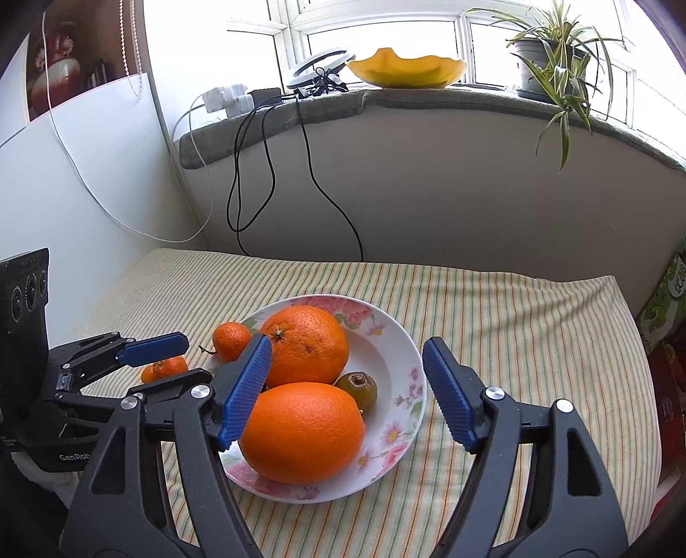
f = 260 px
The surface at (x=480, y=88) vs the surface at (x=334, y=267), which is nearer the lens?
The surface at (x=334, y=267)
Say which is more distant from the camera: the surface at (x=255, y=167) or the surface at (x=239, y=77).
The surface at (x=239, y=77)
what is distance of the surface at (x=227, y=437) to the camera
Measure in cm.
Approximately 6.2 cm
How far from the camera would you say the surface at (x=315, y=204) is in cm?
Approximately 45.0 cm
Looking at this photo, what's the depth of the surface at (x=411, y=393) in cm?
Approximately 16.4 cm
